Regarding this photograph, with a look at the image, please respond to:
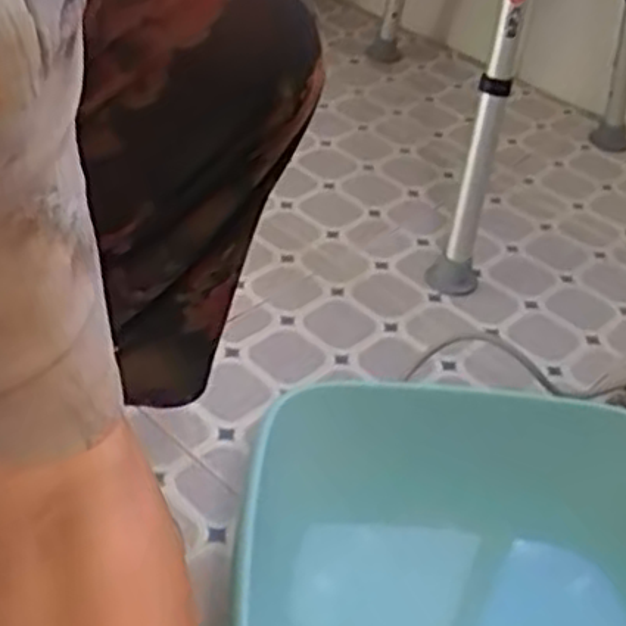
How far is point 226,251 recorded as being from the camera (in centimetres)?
49.7

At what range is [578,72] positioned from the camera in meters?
1.451

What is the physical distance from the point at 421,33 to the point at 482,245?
65.7cm

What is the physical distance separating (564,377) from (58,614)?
729 mm

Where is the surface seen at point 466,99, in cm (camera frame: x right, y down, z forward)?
(24.2, -33.7, 147.3)

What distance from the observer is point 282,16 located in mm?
390

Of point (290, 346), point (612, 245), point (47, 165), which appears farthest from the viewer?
point (612, 245)

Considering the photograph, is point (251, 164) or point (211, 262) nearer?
point (251, 164)

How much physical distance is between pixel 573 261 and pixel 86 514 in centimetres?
94.0

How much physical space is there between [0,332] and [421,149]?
3.713ft

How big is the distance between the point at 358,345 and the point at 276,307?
0.341 feet

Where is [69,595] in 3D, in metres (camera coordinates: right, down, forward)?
(-0.073, 0.084, 0.289)

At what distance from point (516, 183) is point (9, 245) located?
1122 mm

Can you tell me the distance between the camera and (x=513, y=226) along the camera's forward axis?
1.201 m

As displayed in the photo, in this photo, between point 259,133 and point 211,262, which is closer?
point 259,133

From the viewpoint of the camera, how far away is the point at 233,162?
41.9 cm

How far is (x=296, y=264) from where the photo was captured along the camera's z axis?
3.514 ft

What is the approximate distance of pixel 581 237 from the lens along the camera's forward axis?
123.1 cm

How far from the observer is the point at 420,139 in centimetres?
135.4

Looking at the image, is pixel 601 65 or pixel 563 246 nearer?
pixel 563 246

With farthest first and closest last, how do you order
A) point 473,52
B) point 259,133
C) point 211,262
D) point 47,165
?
point 473,52 → point 211,262 → point 259,133 → point 47,165

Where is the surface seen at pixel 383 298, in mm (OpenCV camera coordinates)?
(78, -17, 1039)

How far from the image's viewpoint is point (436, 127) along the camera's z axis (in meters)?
1.390
